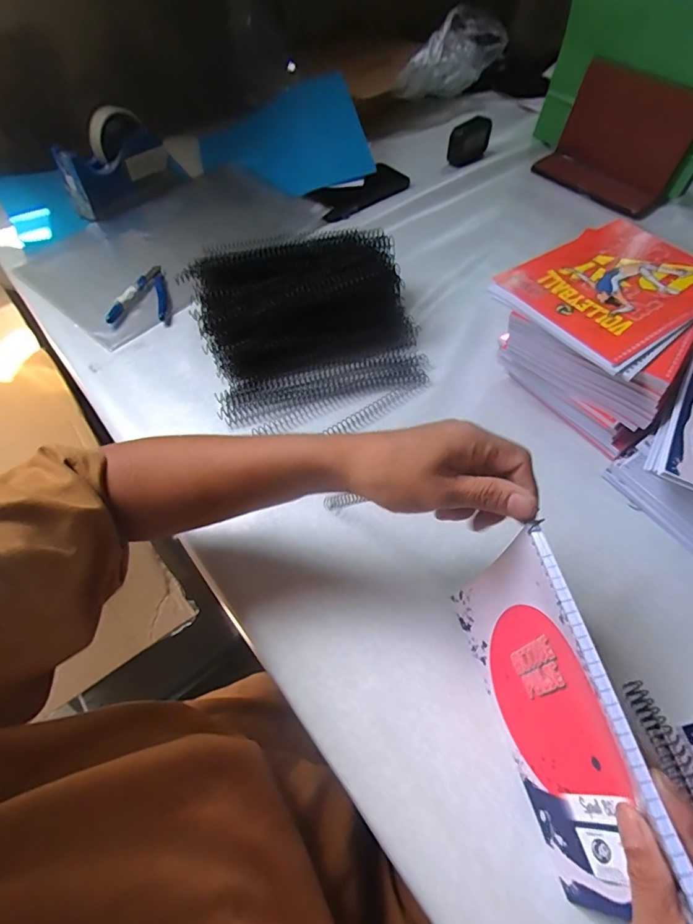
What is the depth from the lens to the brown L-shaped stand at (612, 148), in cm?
67.2
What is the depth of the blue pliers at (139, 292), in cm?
58.4
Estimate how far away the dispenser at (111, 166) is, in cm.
67.2
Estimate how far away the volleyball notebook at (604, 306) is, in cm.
43.4
